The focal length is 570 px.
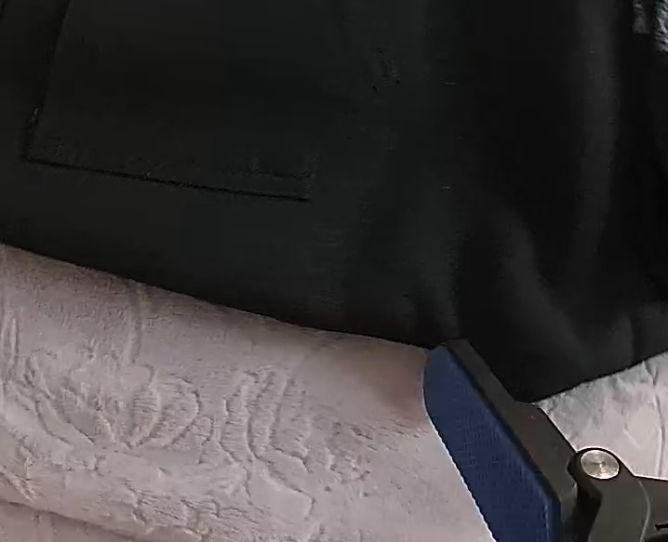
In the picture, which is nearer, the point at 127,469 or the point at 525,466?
the point at 525,466

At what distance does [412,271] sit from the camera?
0.639 feet

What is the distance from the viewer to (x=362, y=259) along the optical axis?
0.630 ft

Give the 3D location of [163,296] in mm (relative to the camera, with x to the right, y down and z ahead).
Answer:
(-57, 9, 187)

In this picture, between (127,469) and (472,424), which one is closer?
(472,424)

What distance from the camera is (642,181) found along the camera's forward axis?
0.718 ft

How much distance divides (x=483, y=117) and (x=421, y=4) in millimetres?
49

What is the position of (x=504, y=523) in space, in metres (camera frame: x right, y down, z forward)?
(0.030, 0.042, 0.086)

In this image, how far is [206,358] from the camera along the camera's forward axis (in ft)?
0.625

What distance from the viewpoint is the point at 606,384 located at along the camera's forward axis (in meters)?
0.239

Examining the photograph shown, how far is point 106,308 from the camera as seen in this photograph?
183mm

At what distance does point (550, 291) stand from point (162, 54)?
16.3 centimetres

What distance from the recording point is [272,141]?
184 millimetres

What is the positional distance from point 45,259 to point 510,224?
0.165 metres

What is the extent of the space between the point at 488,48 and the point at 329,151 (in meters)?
0.081

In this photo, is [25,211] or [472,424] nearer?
[472,424]

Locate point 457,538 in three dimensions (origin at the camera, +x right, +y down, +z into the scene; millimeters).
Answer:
(54, 106, 209)

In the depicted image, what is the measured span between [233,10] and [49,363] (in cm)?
13.9

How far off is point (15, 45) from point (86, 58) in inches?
1.07

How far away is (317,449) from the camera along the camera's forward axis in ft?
0.651

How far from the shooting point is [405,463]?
20.6cm
